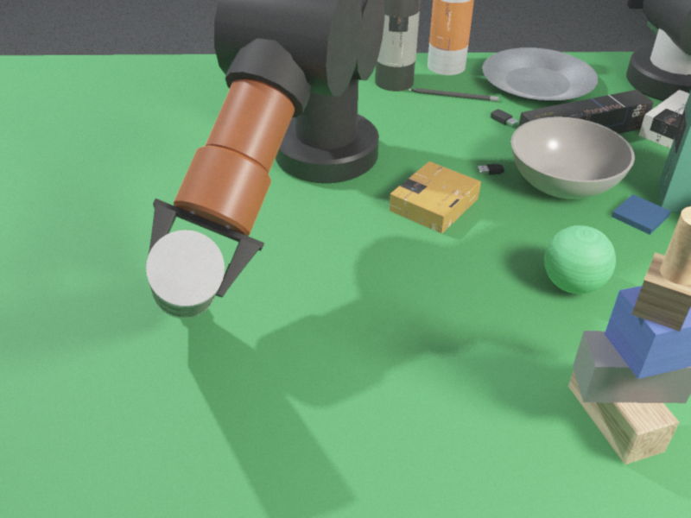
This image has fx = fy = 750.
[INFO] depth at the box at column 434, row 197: 874 mm.
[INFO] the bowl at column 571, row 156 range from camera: 971 mm.
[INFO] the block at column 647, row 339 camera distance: 565 mm.
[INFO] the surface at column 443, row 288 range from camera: 793 mm.
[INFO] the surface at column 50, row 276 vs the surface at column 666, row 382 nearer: The surface at column 666, row 382.
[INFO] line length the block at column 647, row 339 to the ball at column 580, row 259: 188 mm.
